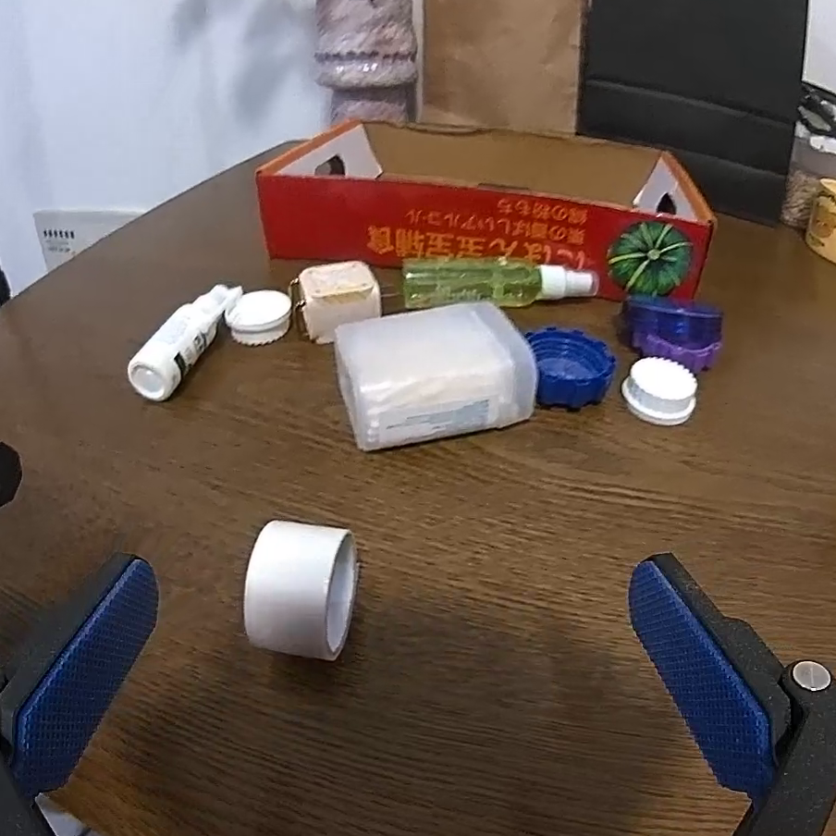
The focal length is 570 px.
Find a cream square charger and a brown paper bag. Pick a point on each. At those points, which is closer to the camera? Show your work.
Cream square charger: pixel (337, 301), depth ~ 31.7 cm
Brown paper bag: pixel (503, 45), depth ~ 58.7 cm
Comparison: 31.7 < 58.7
Closer: cream square charger
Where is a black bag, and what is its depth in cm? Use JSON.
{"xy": [697, 59], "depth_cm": 47.8}
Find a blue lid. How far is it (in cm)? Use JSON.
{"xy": [571, 366], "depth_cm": 29.1}
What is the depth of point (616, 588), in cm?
19.7
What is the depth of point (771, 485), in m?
0.232
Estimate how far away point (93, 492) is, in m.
0.238
